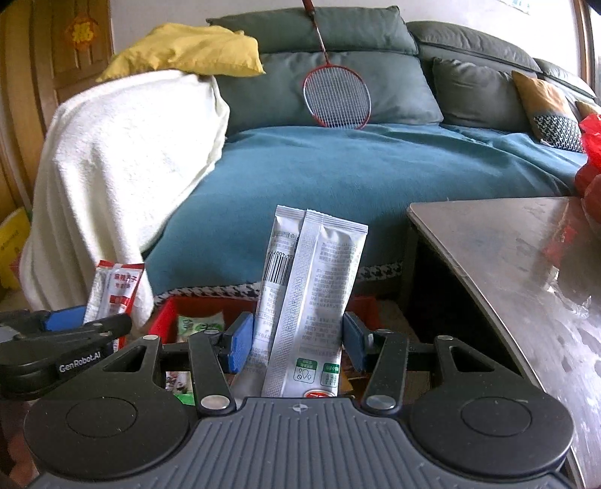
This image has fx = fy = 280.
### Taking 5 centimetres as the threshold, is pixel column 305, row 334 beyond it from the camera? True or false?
true

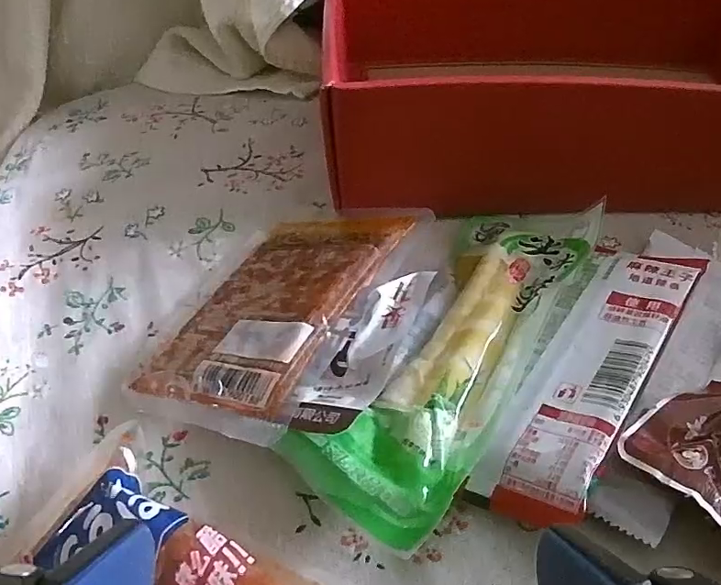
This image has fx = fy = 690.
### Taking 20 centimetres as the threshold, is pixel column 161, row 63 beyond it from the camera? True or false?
true

